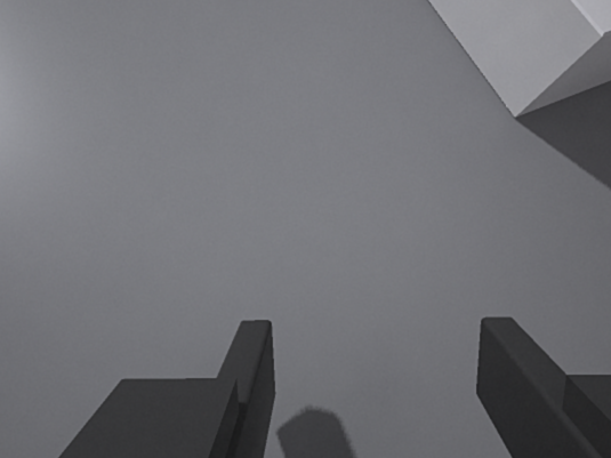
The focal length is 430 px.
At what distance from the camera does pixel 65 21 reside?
0.454 feet

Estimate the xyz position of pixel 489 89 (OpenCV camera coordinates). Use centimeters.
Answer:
(7.6, -5.7, 17.3)

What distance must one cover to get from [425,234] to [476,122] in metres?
0.06

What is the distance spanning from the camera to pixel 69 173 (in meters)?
0.12

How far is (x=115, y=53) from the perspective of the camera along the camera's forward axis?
0.14m

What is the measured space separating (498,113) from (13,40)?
0.17m

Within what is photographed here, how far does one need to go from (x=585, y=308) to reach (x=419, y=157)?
0.08m

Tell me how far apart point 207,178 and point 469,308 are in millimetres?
90

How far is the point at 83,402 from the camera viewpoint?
3.93 inches

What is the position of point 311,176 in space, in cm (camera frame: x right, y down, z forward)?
(0.2, -1.7, 13.7)

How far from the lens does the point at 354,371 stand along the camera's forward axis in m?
0.12

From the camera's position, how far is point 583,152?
171mm

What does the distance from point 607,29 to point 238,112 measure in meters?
0.12

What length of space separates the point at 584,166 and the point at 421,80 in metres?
0.07

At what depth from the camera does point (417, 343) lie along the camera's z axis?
124mm

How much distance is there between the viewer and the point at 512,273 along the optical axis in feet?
0.46

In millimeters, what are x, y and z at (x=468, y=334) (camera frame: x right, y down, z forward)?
(50, 32, 128)

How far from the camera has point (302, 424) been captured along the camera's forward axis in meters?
0.11
